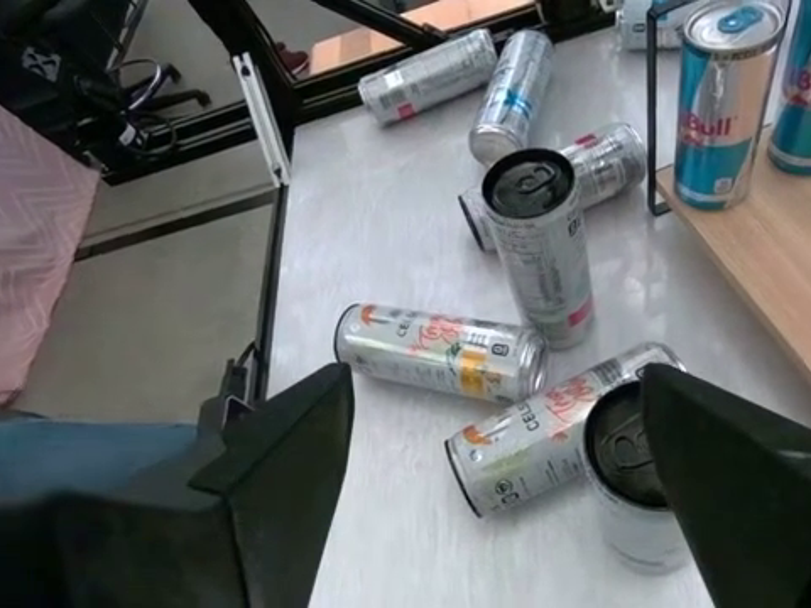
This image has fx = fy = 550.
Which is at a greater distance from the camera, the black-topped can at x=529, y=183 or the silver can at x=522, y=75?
the silver can
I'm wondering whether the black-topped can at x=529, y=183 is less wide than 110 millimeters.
yes
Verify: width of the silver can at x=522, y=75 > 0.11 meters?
no
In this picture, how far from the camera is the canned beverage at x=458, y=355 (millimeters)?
around 384 millimeters
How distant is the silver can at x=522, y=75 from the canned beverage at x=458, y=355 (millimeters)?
around 309 millimeters
